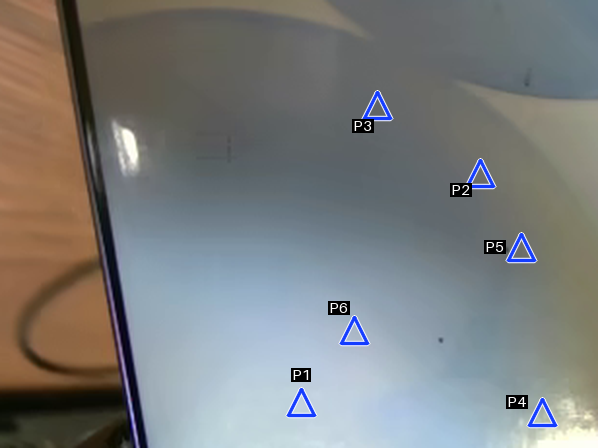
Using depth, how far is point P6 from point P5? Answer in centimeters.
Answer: 2.2
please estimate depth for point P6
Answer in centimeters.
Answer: 7.5
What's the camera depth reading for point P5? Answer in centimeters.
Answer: 6.7
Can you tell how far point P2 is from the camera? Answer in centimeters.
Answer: 6.5
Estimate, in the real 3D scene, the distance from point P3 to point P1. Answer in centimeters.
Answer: 3.9
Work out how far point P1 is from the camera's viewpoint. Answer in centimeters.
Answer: 8.0
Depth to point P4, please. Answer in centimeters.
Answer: 7.4
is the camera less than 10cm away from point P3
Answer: yes
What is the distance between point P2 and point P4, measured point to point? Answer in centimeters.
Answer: 3.2
